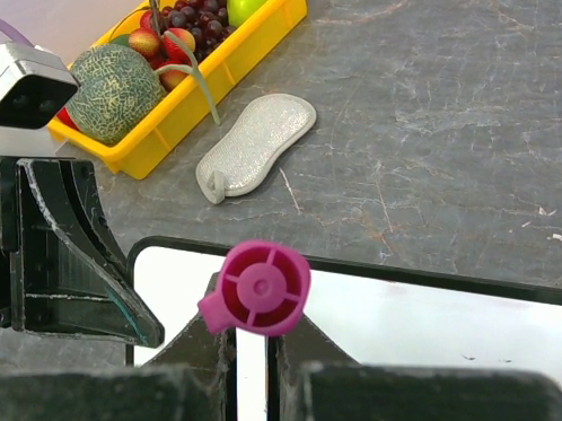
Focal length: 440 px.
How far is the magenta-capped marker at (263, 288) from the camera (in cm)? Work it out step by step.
Real size ≈ 1.7 cm
Opposite edges: (216, 286), (308, 290)
Apparent size = √((308 - 216)² + (290 - 286)²) = 92 px
Depth = focal length · real size / apparent size = 440 · 1.7 / 92 = 8.1 cm
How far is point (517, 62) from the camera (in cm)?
44.7
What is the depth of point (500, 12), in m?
0.498
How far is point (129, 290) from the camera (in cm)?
24.6
